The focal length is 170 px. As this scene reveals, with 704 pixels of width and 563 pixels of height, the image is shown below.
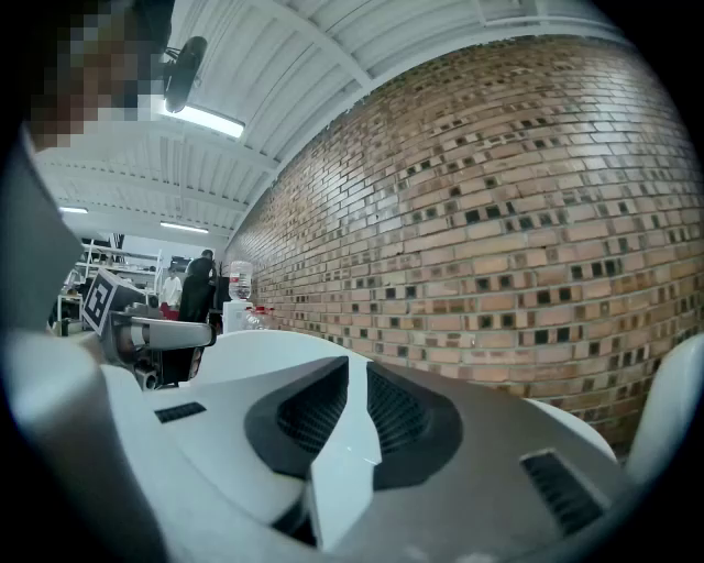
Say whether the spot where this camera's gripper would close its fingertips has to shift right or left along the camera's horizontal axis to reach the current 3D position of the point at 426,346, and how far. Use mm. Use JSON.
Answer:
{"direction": "right", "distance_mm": 299}

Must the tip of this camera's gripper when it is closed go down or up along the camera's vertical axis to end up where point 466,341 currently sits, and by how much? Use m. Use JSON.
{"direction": "down", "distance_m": 0.155}

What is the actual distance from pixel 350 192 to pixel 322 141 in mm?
897

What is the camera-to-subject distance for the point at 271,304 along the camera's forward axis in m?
1.616

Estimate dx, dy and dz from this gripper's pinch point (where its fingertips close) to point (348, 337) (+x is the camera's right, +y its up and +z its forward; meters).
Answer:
(-0.003, -0.243, 0.744)

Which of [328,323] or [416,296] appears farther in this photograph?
[328,323]

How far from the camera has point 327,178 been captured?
1.129 meters

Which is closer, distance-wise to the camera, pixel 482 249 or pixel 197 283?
pixel 482 249

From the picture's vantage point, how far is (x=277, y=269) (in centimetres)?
155.4

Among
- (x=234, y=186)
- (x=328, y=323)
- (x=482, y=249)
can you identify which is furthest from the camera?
(x=234, y=186)

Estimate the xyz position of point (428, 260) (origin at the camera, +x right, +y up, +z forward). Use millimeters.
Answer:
(305, 82, 606)

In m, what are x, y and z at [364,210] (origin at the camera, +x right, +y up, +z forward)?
(0.079, 0.382, 0.851)

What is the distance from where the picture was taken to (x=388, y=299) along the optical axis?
27.96 inches

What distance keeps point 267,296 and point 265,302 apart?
0.097 m

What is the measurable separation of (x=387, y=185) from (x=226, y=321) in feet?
6.633

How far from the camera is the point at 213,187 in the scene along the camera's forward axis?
2791 millimetres

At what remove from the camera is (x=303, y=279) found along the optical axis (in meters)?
1.204

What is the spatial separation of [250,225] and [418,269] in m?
3.139

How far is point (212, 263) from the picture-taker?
1132mm

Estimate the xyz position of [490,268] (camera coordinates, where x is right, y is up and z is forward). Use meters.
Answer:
(0.467, 0.041, 0.456)

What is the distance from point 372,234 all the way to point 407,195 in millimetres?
251

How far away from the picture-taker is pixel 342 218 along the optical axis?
0.963 m

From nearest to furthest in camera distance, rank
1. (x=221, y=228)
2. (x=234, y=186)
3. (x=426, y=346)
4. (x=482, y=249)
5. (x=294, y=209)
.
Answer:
(x=482, y=249) < (x=426, y=346) < (x=294, y=209) < (x=234, y=186) < (x=221, y=228)

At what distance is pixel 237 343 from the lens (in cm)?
70.4

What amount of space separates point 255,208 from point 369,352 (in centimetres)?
308.9

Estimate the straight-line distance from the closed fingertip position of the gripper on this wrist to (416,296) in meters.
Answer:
0.587

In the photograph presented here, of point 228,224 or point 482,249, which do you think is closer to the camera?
point 482,249
